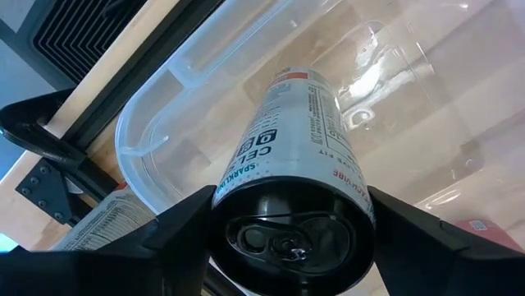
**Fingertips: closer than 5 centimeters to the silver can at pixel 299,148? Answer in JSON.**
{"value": true}

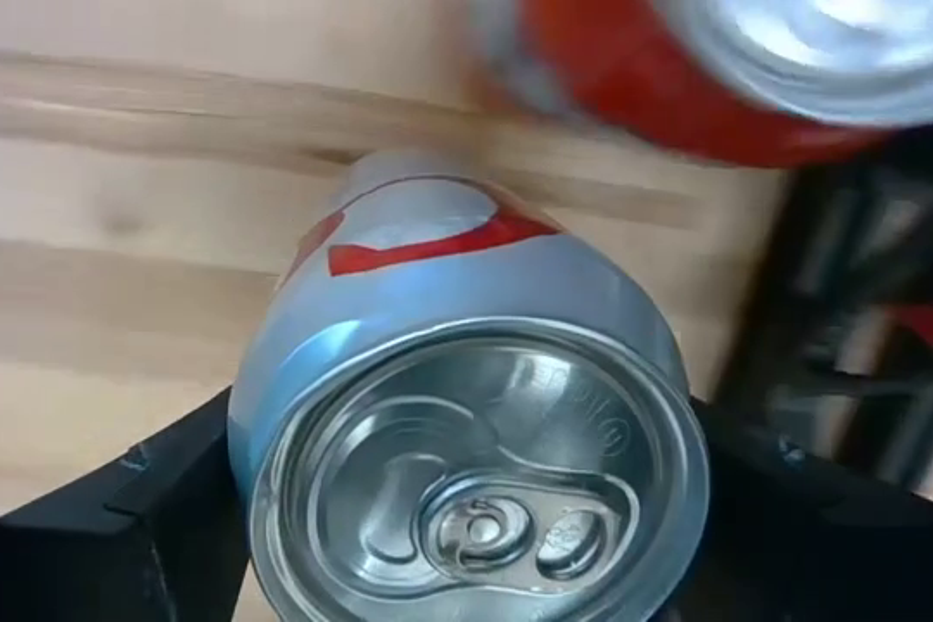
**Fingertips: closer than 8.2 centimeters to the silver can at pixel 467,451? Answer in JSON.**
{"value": true}

